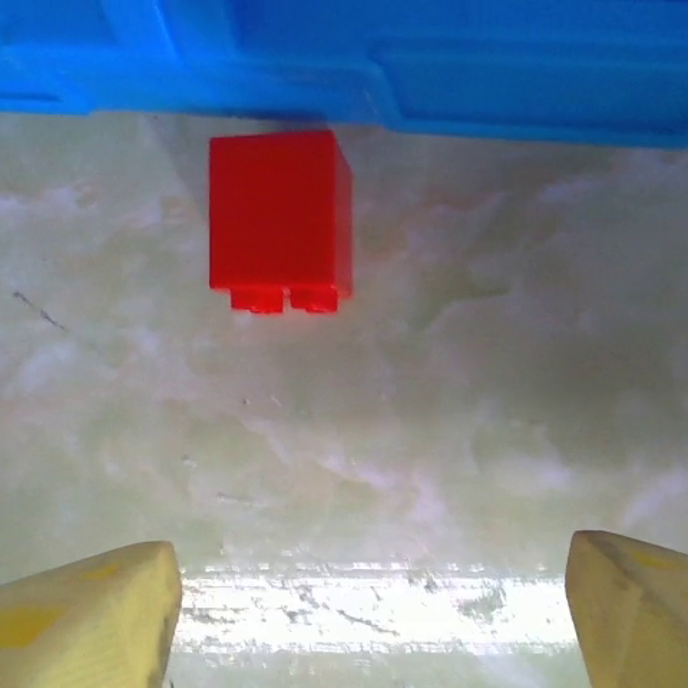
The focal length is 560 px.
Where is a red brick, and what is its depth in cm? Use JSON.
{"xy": [280, 215], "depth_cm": 13.6}
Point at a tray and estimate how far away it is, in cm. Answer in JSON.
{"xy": [502, 65], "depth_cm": 11.1}
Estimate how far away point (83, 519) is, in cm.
17.7
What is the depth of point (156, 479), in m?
0.17
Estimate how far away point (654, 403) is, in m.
0.15
